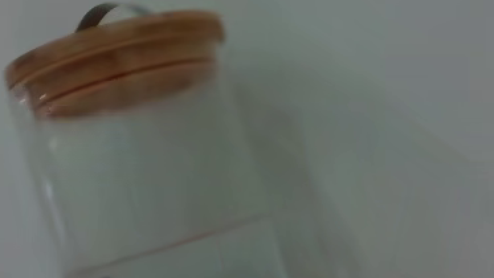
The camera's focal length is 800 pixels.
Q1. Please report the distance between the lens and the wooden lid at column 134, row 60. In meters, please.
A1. The camera is 0.488 meters from the wooden lid at column 134, row 60.

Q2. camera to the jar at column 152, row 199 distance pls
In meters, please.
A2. About 0.491 meters from the camera.

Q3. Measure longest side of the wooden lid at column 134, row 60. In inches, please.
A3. That's around 5.7 inches.

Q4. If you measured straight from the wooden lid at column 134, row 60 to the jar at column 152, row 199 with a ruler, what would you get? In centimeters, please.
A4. Straight line: 8.6 centimeters.

